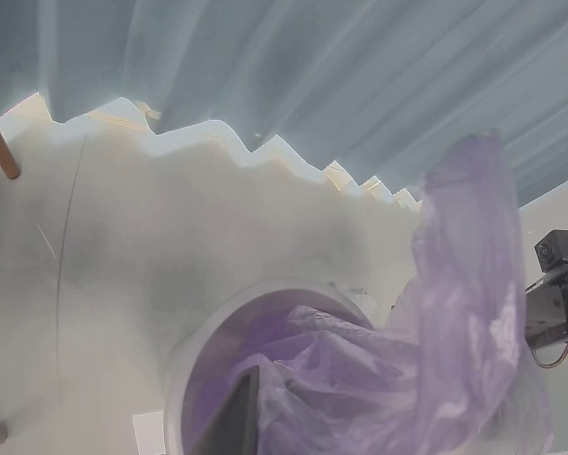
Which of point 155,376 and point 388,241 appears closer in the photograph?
point 155,376

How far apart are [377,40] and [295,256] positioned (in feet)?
1.641

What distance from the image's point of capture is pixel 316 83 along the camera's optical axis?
532 mm

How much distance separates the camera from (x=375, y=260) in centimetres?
71.7

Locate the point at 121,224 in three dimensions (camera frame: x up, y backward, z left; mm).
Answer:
(9, -368, 282)

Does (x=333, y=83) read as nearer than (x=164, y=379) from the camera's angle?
No

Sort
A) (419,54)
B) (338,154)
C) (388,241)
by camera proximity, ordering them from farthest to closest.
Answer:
(388,241), (338,154), (419,54)

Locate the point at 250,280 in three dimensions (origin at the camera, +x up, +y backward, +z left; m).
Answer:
(-0.103, -0.463, 0.065)

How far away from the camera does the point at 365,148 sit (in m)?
0.705

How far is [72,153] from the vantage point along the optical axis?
0.361 meters

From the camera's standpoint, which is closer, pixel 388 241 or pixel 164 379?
pixel 164 379

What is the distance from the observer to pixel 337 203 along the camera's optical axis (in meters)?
0.732

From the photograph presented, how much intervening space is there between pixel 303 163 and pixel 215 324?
2.091 ft

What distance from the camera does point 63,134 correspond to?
0.363 m

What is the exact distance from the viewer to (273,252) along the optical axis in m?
0.522

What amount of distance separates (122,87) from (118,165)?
0.578 feet

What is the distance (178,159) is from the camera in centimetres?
49.3

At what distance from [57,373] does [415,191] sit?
1232 millimetres

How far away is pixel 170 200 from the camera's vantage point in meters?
0.442

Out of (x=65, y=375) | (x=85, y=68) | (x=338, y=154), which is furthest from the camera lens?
(x=338, y=154)

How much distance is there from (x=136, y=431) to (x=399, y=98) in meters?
0.791

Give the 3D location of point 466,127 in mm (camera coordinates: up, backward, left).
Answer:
(322, -650, -582)

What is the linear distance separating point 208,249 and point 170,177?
0.173 meters
